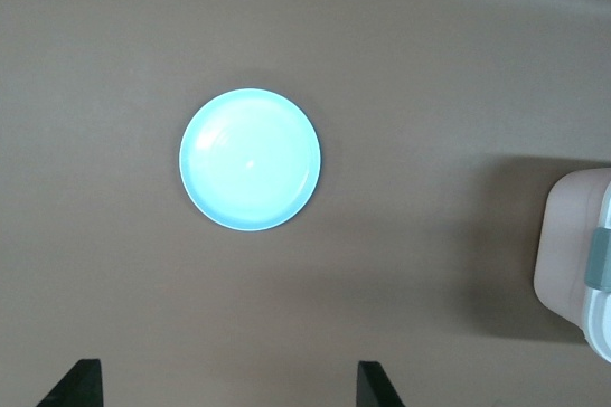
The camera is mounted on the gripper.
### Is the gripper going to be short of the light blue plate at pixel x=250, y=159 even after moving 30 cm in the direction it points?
Yes

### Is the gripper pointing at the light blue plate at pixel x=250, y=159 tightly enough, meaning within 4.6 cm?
No

